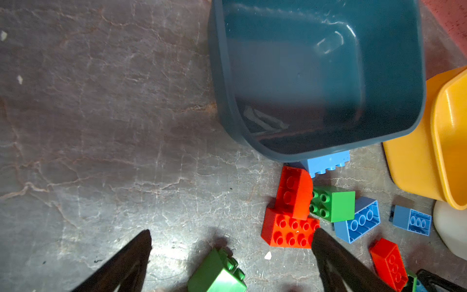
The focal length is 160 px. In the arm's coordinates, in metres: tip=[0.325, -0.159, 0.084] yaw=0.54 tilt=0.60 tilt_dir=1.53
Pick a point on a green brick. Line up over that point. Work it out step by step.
Green brick: at (217, 273)
Where the gripper would land: (203, 201)
Offset right in the picture ≈ 0.006 m
Offset up in the picture ≈ -0.050 m
Picture right, in the arm's axes = (cos(yaw), sin(yaw)) = (cos(0.54), sin(0.54)) = (0.858, 0.514)
Picture up, in the arm's axes = (-sin(yaw), cos(yaw)) = (-0.514, 0.858)
Move = offset right · picture right + offset up · picture up = 0.006 · (0.858, 0.514) + (-0.050) · (-0.514, 0.858) = (0.031, -0.040) m
New position = tip + move = (0.325, -0.159) + (0.031, -0.040) = (0.356, -0.199) m
Length of the move = √(0.031² + (-0.040)²) = 0.051 m
Lined up already (within 0.02 m)? 0.051 ≥ 0.02, so no
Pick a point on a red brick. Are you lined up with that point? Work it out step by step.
Red brick: at (287, 232)
Where the gripper would land: (203, 201)
Offset right in the picture ≈ 0.088 m
Offset up in the picture ≈ -0.036 m
Picture right, in the arm's axes = (cos(yaw), sin(yaw)) = (cos(0.54), sin(0.54)) = (0.858, 0.514)
Picture up, in the arm's axes = (-sin(yaw), cos(yaw)) = (-0.514, 0.858)
Move = offset right · picture right + offset up · picture up = 0.088 · (0.858, 0.514) + (-0.036) · (-0.514, 0.858) = (0.094, 0.014) m
New position = tip + move = (0.325, -0.159) + (0.094, 0.014) = (0.419, -0.145) m
Length of the move = √(0.094² + 0.014²) = 0.095 m
Lined up (within 0.02 m)? 0.095 ≥ 0.02, so no
